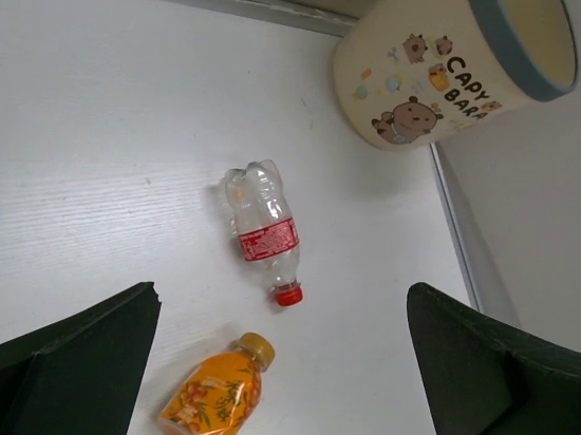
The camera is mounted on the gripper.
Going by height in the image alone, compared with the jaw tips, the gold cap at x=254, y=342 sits lower.
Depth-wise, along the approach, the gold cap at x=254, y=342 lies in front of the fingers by 99 mm.
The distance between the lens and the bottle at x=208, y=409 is 348 mm.
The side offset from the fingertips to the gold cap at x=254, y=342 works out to 36 mm left.
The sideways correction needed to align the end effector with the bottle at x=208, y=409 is 70 mm left.
